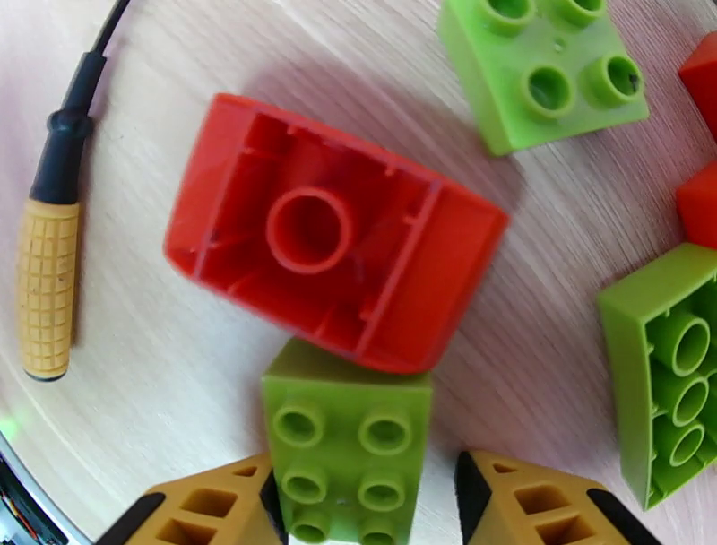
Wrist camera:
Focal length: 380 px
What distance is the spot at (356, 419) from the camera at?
The range from the camera to the spot at (356, 419) is 6.7 centimetres.
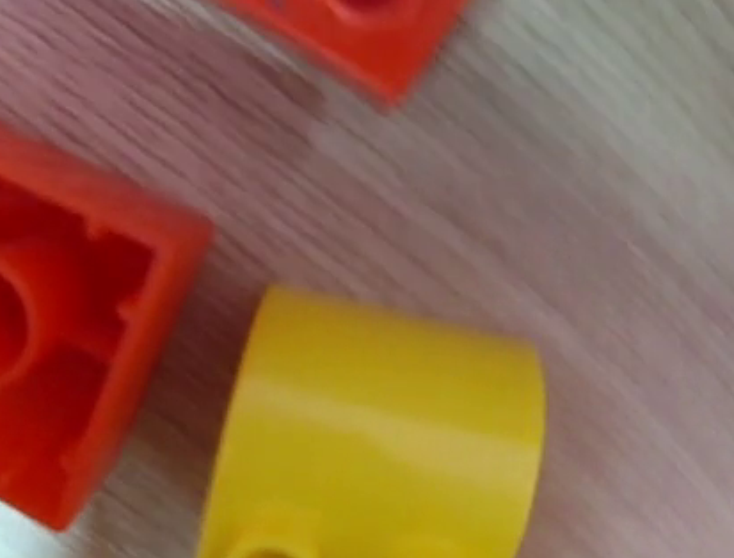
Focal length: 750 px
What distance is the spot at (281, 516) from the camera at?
The range from the camera to the spot at (281, 516) is 6.8 centimetres.
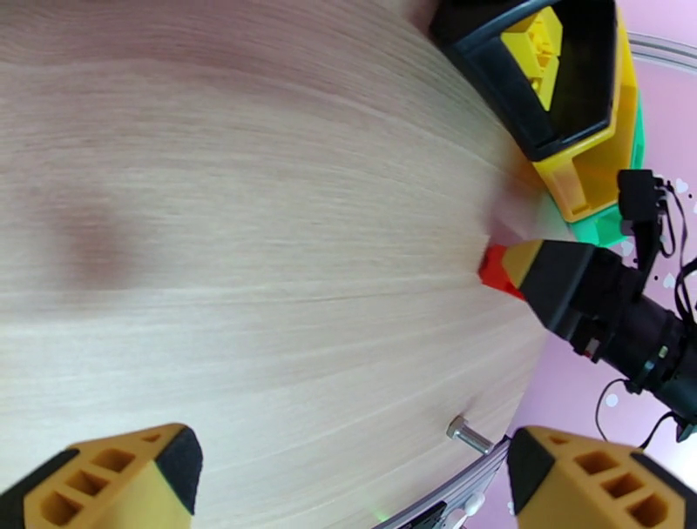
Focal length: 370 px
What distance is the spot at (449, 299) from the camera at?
The range from the camera to the spot at (449, 299) is 25.0 centimetres.
